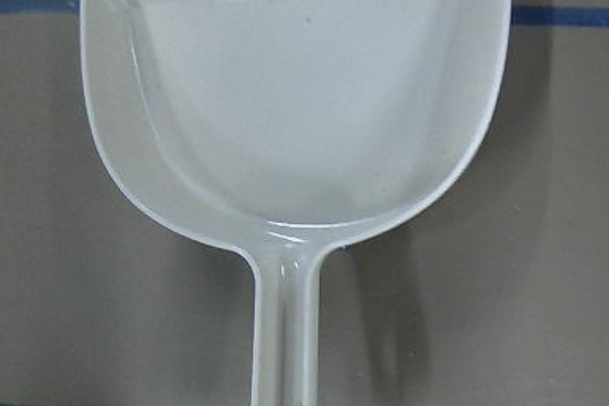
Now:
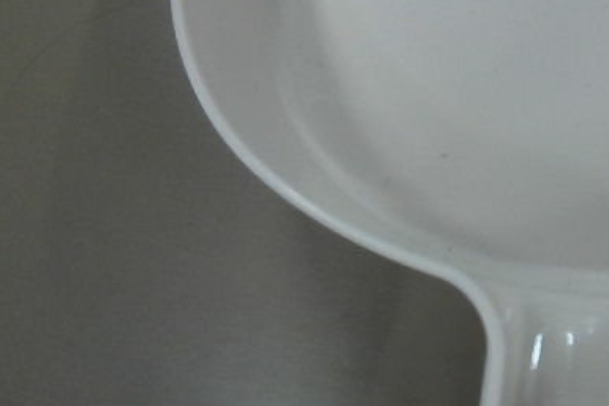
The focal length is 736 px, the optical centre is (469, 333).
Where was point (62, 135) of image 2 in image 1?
[46, 180]
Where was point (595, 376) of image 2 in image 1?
[298, 286]
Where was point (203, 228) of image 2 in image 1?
[132, 224]
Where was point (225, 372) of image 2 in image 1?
[158, 299]
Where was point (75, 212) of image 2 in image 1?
[62, 223]
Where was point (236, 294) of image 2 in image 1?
[156, 258]
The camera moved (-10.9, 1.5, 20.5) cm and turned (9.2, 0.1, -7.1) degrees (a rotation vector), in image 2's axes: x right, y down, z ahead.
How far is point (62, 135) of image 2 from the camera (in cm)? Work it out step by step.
Same point in image 1: (46, 180)
Lens distortion: small
Without the rotation = (46, 180) rotated by (-9.2, -0.1, 7.1) degrees = (69, 250)
Parallax in y = 250 - 135 = 115 px
Pixels from centre = 250 - 333 = -83 px
Depth = (focal length × move down - pixels from centre × move ahead) / parallax = (736 × 1.5 - (-83) × 20.5) / 115 = (1104 - (-1701.5)) / 115 = 2805.5 / 115 = 24.4 cm
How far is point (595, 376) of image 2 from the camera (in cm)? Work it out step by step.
Same point in image 1: (298, 286)
Lens distortion: small
Without the rotation = (298, 286) rotated by (-9.2, -0.1, 7.1) degrees = (296, 383)
Parallax in x = 296 - 595 = -299 px
Pixels from centre = 296 - 469 = -173 px
Depth = (focal length × move right - pixels from centre × move ahead) / parallax = (736 × (-10.9) - (-173) × 20.5) / (-299) = (-8022.4 - (-3546.5)) / (-299) = -4475.9 / (-299) = 15.0 cm
